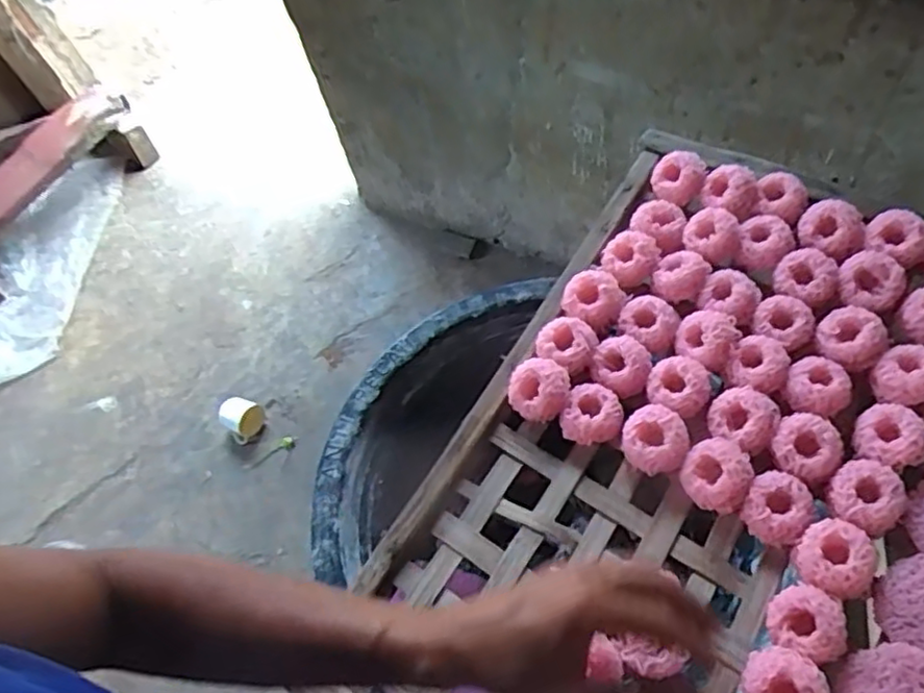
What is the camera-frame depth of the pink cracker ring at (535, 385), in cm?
56.1
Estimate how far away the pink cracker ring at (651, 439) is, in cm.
53.4
